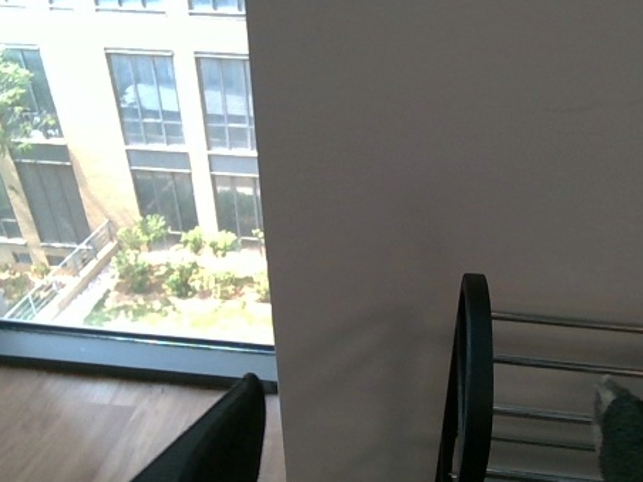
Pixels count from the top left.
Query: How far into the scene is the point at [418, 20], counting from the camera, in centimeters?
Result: 42.0 cm
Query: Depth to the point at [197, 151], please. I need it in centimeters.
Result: 96.1 cm
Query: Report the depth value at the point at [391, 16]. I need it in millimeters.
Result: 423 mm
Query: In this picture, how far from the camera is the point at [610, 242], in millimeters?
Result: 477 mm
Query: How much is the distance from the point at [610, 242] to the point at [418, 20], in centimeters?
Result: 25.0 cm
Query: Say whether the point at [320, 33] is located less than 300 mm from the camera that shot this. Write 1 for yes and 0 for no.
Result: 0
